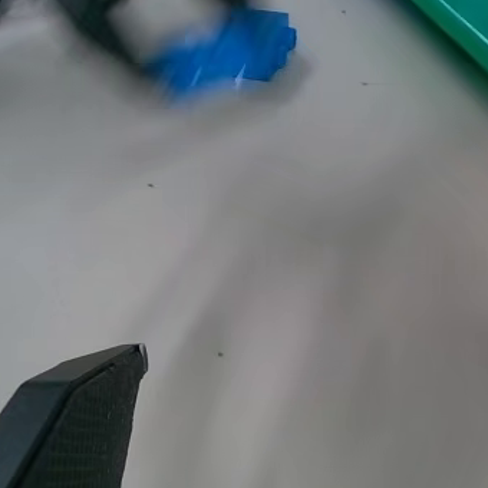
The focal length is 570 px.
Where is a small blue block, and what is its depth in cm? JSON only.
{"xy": [251, 46], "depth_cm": 23.2}
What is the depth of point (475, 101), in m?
0.235
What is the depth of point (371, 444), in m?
0.146
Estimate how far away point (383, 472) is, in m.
0.141
